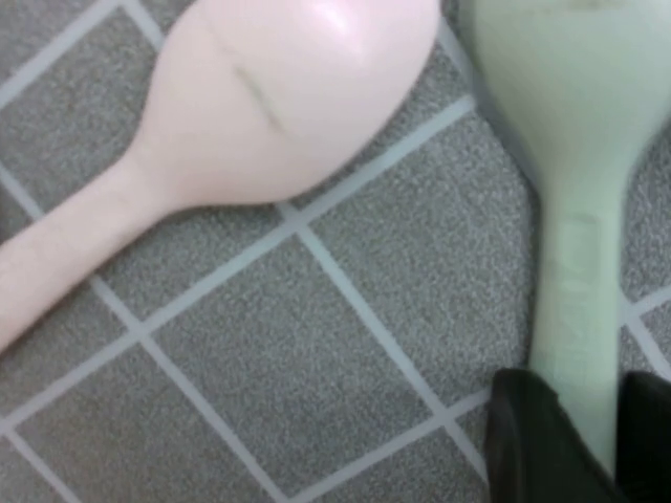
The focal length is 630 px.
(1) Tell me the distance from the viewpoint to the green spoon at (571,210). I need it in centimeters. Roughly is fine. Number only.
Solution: 11
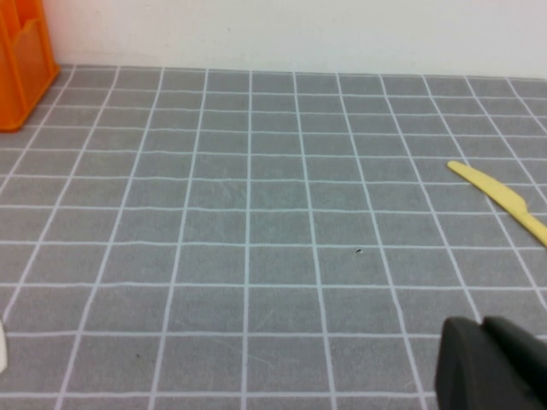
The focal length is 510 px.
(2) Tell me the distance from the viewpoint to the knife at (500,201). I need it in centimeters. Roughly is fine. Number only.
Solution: 41
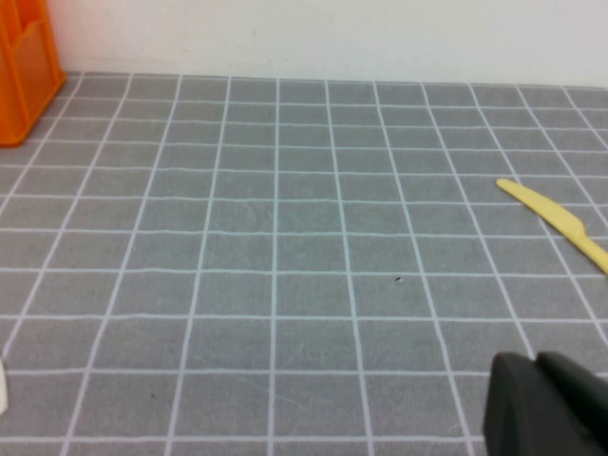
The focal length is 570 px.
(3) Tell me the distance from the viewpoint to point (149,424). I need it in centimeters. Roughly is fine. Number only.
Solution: 28
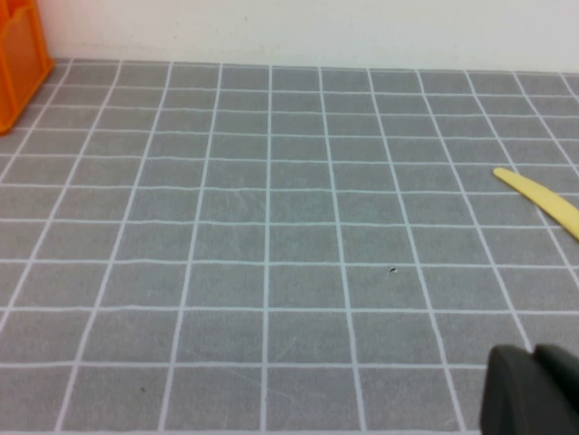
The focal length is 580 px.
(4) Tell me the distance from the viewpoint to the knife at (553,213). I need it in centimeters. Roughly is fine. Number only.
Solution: 41
